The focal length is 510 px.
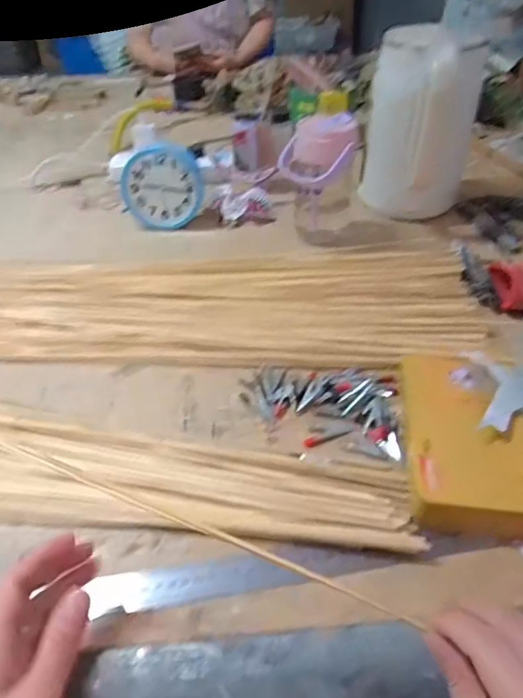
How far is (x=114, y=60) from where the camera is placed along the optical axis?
170.7 cm

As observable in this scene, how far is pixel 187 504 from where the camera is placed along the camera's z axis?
0.42m

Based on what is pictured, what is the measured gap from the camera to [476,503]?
1.245ft

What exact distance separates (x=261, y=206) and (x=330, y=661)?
0.62 meters

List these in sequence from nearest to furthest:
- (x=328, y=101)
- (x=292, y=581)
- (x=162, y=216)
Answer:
(x=292, y=581) < (x=162, y=216) < (x=328, y=101)

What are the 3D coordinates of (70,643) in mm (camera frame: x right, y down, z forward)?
(-102, 157, 272)

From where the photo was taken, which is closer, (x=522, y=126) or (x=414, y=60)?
(x=414, y=60)

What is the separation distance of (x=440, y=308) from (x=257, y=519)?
356 mm

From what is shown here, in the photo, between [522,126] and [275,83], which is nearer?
[522,126]

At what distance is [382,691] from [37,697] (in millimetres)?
206

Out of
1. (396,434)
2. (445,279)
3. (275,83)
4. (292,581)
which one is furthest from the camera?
(275,83)

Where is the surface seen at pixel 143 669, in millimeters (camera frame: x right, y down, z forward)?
(-77, 210, 336)

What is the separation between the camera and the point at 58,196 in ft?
2.91

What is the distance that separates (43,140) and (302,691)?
1093 millimetres

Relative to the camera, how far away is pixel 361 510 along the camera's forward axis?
0.40 metres

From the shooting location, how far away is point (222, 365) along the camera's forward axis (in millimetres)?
541

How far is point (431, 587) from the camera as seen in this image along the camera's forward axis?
37.8cm

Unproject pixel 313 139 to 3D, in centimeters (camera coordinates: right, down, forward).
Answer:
(6.7, -26.9, 65.6)

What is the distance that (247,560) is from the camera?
39.2cm

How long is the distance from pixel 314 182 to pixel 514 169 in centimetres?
42.9

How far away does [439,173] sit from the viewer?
2.325 ft

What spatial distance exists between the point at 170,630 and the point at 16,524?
15.7 cm

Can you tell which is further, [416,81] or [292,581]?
[416,81]
